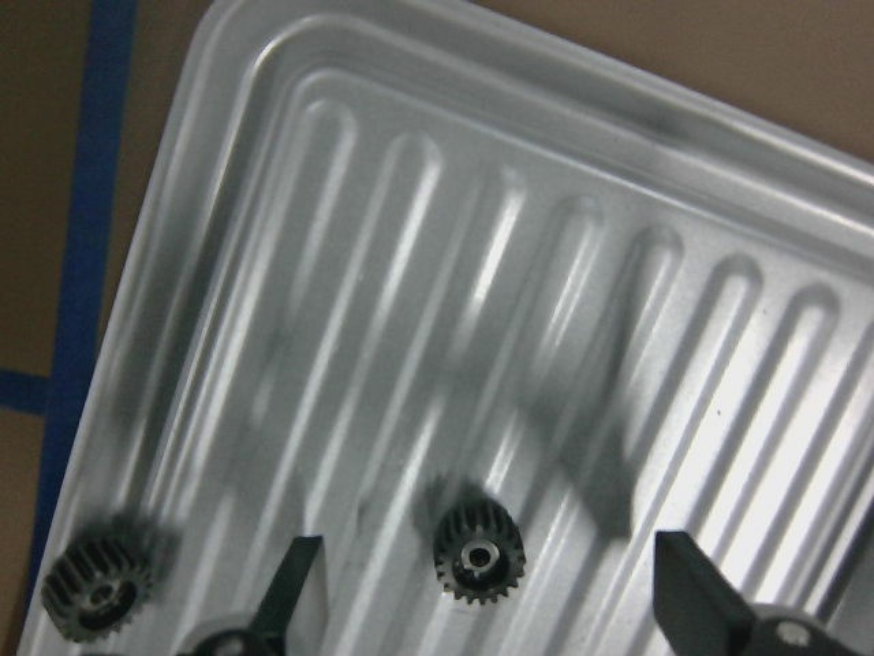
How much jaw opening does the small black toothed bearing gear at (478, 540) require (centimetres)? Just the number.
2.1
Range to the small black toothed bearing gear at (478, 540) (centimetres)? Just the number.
14.8
